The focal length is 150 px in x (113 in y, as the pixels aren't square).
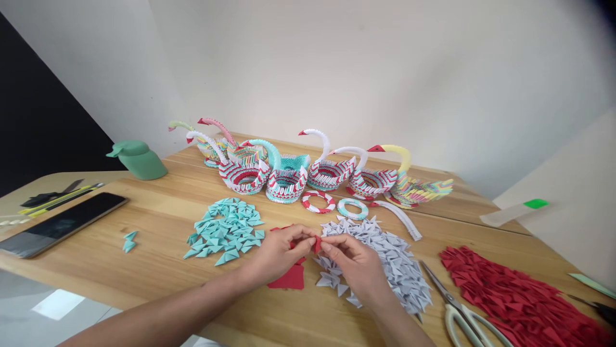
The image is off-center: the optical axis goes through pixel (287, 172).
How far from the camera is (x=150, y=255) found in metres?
0.28

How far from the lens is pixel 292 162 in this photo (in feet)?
1.75

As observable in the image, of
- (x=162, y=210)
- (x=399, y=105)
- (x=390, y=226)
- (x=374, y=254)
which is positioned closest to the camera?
(x=374, y=254)

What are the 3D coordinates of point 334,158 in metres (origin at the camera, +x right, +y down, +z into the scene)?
(0.205, -0.082, 0.660)

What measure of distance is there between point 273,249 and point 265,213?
0.590 feet

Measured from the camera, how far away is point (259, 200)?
1.400 ft

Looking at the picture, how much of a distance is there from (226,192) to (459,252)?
0.61m

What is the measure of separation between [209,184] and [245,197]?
0.13m

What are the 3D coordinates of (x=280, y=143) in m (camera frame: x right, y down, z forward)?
(-0.032, -0.189, 0.729)

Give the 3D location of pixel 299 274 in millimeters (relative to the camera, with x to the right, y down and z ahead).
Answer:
(23, 246, 276)

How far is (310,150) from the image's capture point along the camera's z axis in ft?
2.51

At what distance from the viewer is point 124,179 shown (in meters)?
0.45

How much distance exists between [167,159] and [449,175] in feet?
3.93

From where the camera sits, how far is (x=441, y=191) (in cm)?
42.5

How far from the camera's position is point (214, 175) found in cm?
50.0

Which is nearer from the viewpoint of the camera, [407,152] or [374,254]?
[374,254]

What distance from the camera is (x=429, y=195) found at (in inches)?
16.25

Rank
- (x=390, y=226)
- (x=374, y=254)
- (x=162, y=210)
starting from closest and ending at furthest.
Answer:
1. (x=374, y=254)
2. (x=162, y=210)
3. (x=390, y=226)

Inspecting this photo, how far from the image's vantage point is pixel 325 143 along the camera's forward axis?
1.267 ft

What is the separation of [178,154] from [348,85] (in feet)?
2.38

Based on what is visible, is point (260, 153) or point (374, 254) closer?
point (374, 254)

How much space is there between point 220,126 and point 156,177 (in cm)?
27.3
